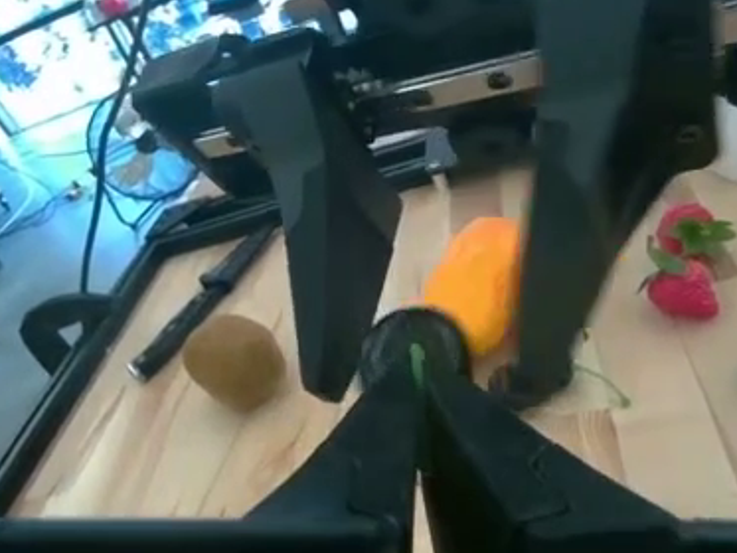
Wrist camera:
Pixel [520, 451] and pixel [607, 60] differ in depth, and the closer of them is pixel [520, 451].
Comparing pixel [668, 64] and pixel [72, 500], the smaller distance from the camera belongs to pixel [668, 64].
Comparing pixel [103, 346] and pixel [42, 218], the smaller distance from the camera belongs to pixel [103, 346].
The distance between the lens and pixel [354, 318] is 15 cm.
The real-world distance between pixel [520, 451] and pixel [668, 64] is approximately 9 cm.
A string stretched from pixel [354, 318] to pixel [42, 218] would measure 441 cm.
